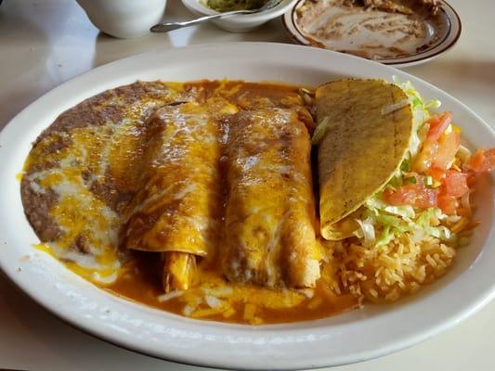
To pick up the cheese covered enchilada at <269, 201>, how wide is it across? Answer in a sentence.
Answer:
Measured across, the cheese covered enchilada at <269, 201> comes to 5.4 cm.
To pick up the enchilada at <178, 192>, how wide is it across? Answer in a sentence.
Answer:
The enchilada at <178, 192> is roughly 5.3 cm across.
